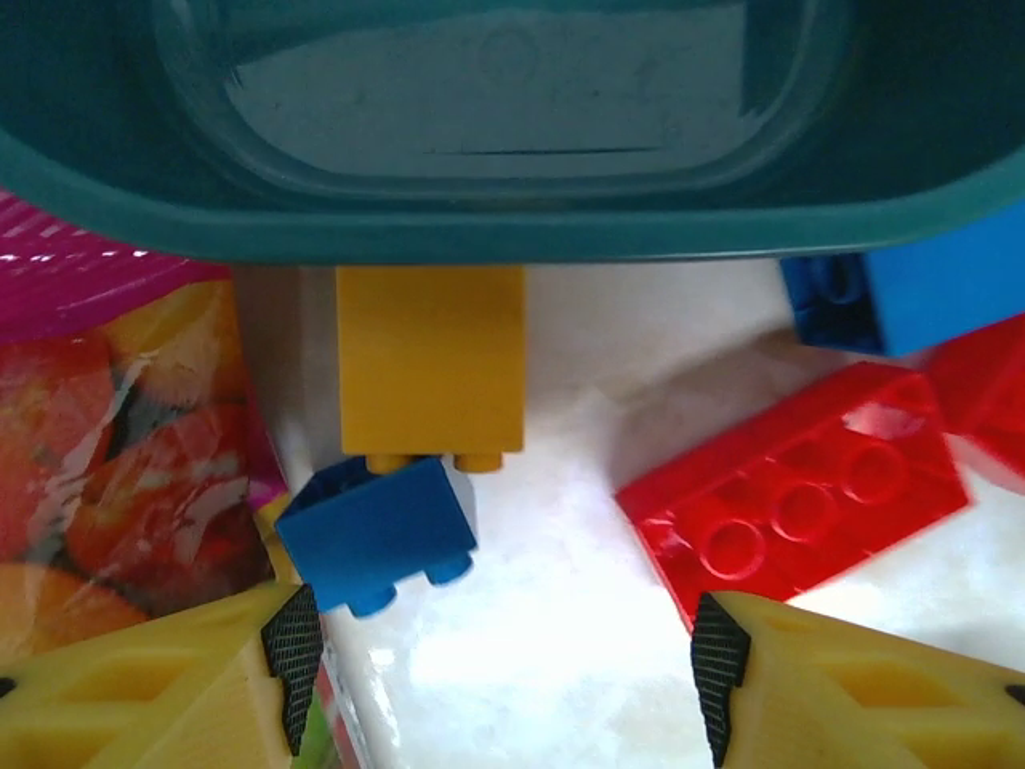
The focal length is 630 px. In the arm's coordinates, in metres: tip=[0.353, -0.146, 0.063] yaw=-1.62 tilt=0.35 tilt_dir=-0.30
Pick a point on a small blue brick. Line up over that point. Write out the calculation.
Small blue brick: pixel (386, 531)
Spot straight below the gripper: (486, 514)
Offset right in the picture ≈ -0.019 m
Offset up in the picture ≈ 0.007 m (measured parallel to the ground, though from here the point appears below the landing spot)
Picture right, in the arm's axes = (cos(yaw), sin(yaw)) = (cos(-1.62), sin(-1.62)) = (-0.049, -0.999)
Picture up, in the arm's axes = (-sin(yaw), cos(yaw)) = (0.999, -0.049)
Move = offset right · picture right + offset up · picture up = -0.019 · (-0.049, -0.999) + 0.007 · (0.999, -0.049) = (0.008, 0.019) m
New position = tip + move = (0.353, -0.146) + (0.008, 0.019) = (0.361, -0.127) m
Length of the move = √(0.008² + 0.019²) = 0.021 m
Already lined up (within 0.02 m)? 0.021 ≥ 0.02, so no
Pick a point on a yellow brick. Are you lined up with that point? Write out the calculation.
Yellow brick: pixel (434, 361)
Spot straight below the gripper: (486, 514)
Offset right in the picture ≈ -0.010 m
Offset up in the picture ≈ 0.038 m
Picture right, in the arm's axes = (cos(yaw), sin(yaw)) = (cos(-1.62), sin(-1.62)) = (-0.049, -0.999)
Picture up, in the arm's axes = (-sin(yaw), cos(yaw)) = (0.999, -0.049)
Move = offset right · picture right + offset up · picture up = -0.010 · (-0.049, -0.999) + 0.038 · (0.999, -0.049) = (0.038, 0.008) m
New position = tip + move = (0.353, -0.146) + (0.038, 0.008) = (0.391, -0.138) m
Length of the move = √(0.038² + 0.008²) = 0.039 m
Lined up (within 0.02 m)? 0.039 ≥ 0.02, so no
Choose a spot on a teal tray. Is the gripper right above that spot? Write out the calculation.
Teal tray: pixel (482, 225)
Spot straight below the gripper: (486, 514)
Offset right in the picture ≈ -0.004 m
Offset up in the picture ≈ 0.055 m
Picture right, in the arm's axes = (cos(yaw), sin(yaw)) = (cos(-1.62), sin(-1.62)) = (-0.049, -0.999)
Picture up, in the arm's axes = (-sin(yaw), cos(yaw)) = (0.999, -0.049)
Move = offset right · picture right + offset up · picture up = -0.004 · (-0.049, -0.999) + 0.055 · (0.999, -0.049) = (0.055, 0.001) m
New position = tip + move = (0.353, -0.146) + (0.055, 0.001) = (0.408, -0.145) m
Length of the move = √(0.055² + 0.001²) = 0.055 m
Lined up (within 0.02 m)? 0.055 ≥ 0.02, so no
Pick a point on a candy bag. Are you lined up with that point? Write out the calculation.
Candy bag: pixel (112, 434)
Spot straight below the gripper: (486, 514)
Offset right in the picture ≈ -0.061 m
Offset up in the picture ≈ 0.026 m
Picture right, in the arm's axes = (cos(yaw), sin(yaw)) = (cos(-1.62), sin(-1.62)) = (-0.049, -0.999)
Picture up, in the arm's axes = (-sin(yaw), cos(yaw)) = (0.999, -0.049)
Move = offset right · picture right + offset up · picture up = -0.061 · (-0.049, -0.999) + 0.026 · (0.999, -0.049) = (0.029, 0.060) m
New position = tip + move = (0.353, -0.146) + (0.029, 0.060) = (0.382, -0.086) m
Length of the move = √(0.029² + 0.060²) = 0.067 m
Lined up (within 0.02 m)? 0.067 ≥ 0.02, so no
